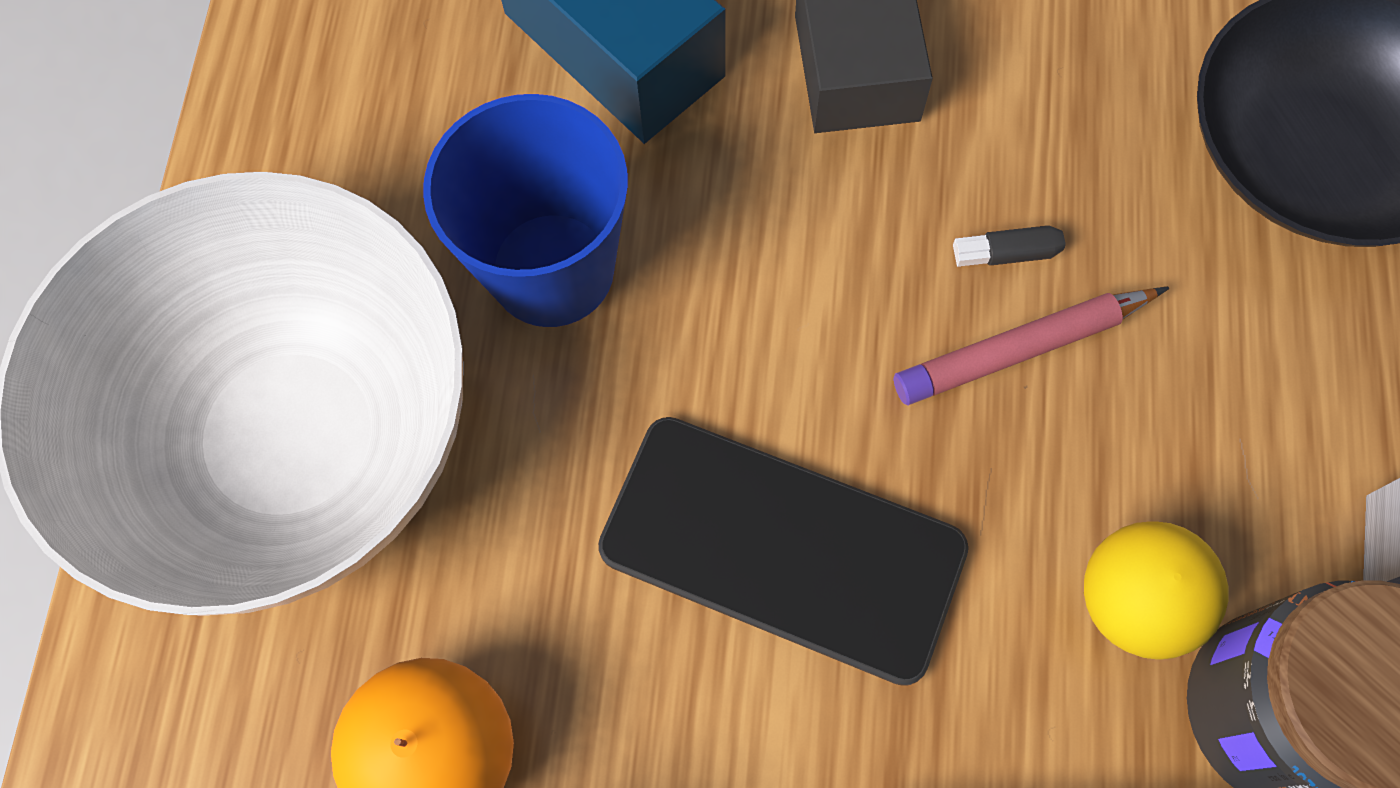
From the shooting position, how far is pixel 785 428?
1.927 feet

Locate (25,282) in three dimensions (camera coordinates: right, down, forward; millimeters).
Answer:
(-733, -121, 1389)

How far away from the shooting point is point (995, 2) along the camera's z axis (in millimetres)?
660

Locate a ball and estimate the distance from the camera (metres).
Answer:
(1156,590), 0.505 metres

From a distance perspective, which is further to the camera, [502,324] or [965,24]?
[965,24]

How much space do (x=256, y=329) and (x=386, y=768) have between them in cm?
22.7

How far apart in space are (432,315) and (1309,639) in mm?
371

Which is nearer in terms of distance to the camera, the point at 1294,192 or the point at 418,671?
the point at 418,671

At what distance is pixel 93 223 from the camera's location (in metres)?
1.411

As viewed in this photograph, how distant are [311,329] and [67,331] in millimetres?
103

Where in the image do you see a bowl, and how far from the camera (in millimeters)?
(230,395), 593 millimeters

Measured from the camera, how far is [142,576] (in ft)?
1.724

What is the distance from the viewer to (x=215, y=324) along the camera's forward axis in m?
0.593

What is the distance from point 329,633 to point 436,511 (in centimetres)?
7.0

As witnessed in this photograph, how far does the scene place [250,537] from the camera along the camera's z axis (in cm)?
56.8

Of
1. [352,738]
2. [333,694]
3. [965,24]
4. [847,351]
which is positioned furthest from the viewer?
[965,24]

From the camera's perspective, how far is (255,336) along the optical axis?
59.9 centimetres

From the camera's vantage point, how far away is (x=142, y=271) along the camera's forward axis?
568 millimetres

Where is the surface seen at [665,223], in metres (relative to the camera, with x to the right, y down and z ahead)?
(-0.017, -0.083, 0.622)
